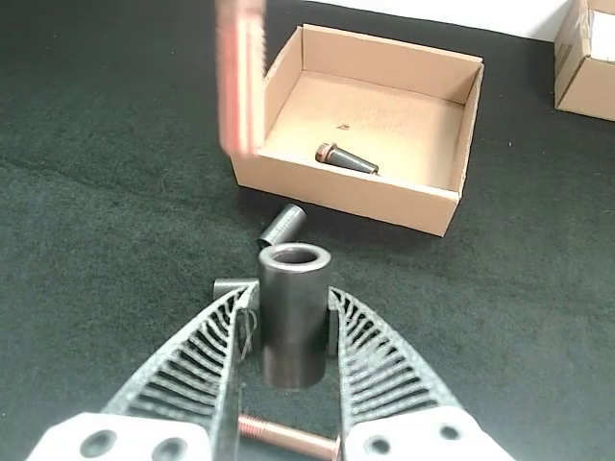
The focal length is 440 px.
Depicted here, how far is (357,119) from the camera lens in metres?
0.370

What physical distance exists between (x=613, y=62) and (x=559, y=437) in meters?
0.272

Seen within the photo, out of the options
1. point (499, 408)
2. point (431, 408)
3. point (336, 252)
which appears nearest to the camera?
point (431, 408)

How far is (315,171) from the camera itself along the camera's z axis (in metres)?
0.289

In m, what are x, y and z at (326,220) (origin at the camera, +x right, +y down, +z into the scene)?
(0.017, -0.002, 0.319)

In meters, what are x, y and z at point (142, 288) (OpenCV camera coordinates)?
(-0.105, 0.043, 0.286)

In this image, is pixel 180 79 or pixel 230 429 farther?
pixel 180 79

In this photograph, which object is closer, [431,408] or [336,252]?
[431,408]

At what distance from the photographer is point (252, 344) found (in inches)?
4.75

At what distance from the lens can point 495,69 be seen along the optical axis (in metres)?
0.415

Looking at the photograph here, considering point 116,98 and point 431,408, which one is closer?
point 431,408

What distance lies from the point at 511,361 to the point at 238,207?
206 mm

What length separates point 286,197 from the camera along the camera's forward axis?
33.1cm

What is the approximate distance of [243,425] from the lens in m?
0.235

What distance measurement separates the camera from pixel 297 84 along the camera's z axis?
394 mm

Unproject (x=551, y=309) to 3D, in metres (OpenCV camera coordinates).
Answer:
(0.155, 0.054, 0.275)

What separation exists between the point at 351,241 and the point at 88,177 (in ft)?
0.702

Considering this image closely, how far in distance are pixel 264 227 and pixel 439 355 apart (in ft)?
0.471

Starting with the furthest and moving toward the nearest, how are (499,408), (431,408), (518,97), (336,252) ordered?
1. (518,97)
2. (336,252)
3. (499,408)
4. (431,408)

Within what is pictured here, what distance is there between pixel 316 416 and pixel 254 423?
0.112ft

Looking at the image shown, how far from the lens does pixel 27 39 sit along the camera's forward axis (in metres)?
0.469

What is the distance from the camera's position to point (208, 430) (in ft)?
0.256

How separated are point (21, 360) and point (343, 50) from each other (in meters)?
0.325
